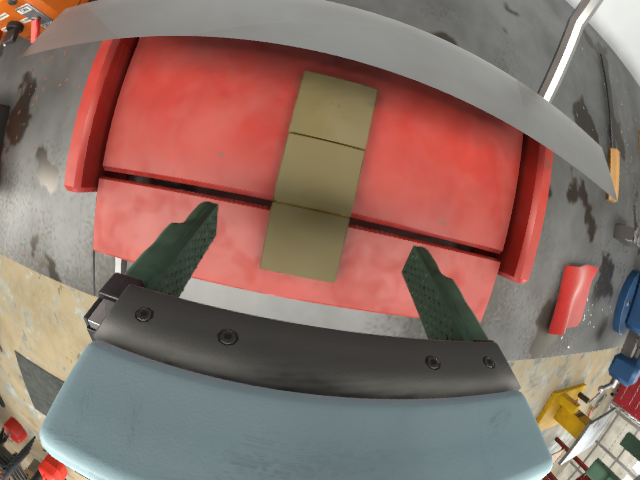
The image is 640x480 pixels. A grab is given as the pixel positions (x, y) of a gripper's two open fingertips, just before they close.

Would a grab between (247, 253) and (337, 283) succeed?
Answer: No

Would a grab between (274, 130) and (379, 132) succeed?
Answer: Yes

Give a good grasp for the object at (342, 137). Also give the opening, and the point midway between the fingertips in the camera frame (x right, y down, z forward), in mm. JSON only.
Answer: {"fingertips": [[266, 164], [370, 187]], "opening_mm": 84, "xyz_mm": [-1, -50, 211]}

